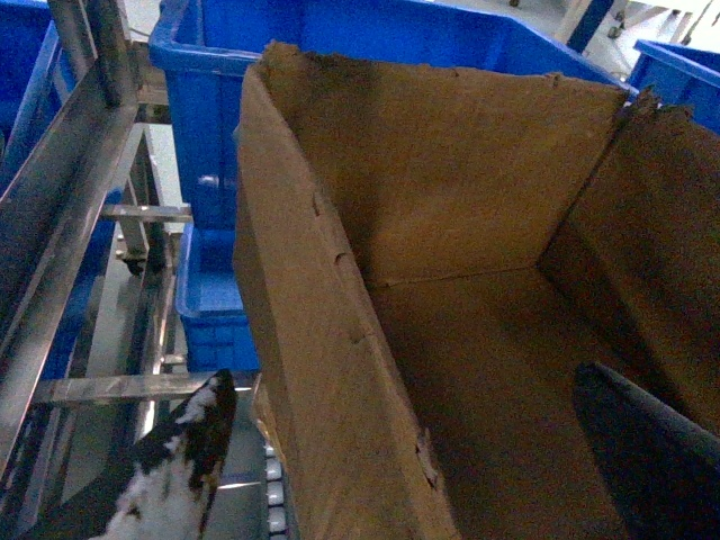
distance from camera to the spot at pixel column 343, row 180 ... 32.7 cm
the spot at pixel column 599, row 172 range from camera ... 41.9 cm
distance from camera to the spot at pixel column 444, row 222 ... 40.2 cm
farther from viewpoint the spot at pixel column 620, row 332 vs the spot at pixel column 38, row 348 ... The spot at pixel column 620, row 332
the spot at pixel column 333, row 225 camera range ... 14.9 cm
dist the spot at pixel column 444, row 222 to the spot at pixel column 686, row 246 ... 19.0 cm
the spot at pixel column 686, row 246 distance from viewpoint ... 35.4 cm
